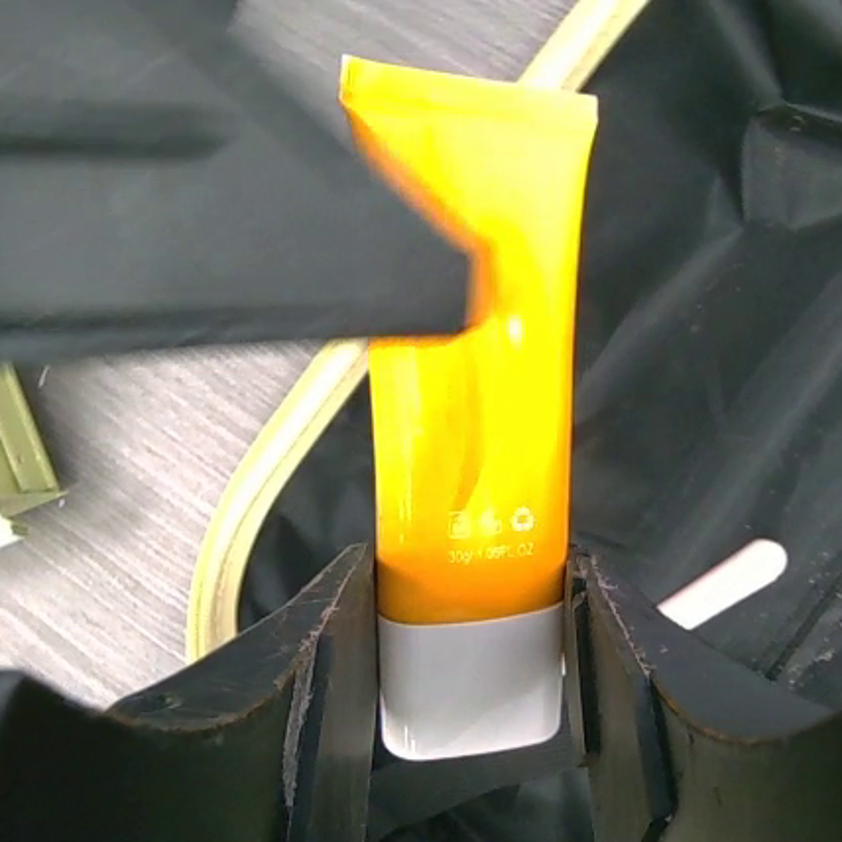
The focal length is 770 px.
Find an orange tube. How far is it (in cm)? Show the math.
Position in the image: (490, 156)
Opposite edges: (469, 79), (469, 752)
Size in pixels = 752 - 79 = 673 px
Actual size ≈ 11.3 cm
Depth = focal length · actual size / size in pixels = 770 · 11.3 / 673 = 12.9 cm
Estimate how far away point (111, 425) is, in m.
0.393
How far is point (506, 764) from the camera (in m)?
0.288
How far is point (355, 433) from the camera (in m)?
0.325
